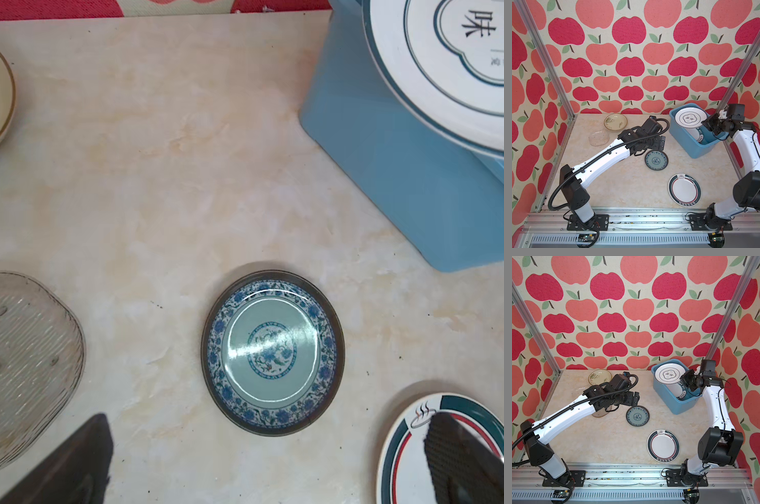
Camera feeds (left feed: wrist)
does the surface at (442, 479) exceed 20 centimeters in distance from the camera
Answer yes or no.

No

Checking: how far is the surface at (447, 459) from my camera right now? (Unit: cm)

8.4 centimeters

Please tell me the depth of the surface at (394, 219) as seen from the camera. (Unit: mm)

419 millimeters

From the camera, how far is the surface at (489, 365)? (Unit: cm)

40.8 centimeters

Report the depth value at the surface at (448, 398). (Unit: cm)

37.2 centimeters

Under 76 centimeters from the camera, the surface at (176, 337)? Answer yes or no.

Yes

